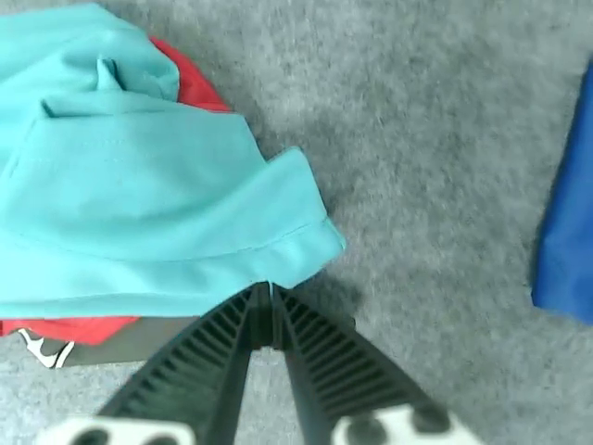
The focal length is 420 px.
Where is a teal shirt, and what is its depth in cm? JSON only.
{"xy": [139, 204], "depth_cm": 16.4}
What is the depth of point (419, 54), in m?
0.237
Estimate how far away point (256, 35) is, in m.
0.236
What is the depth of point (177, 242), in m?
0.170
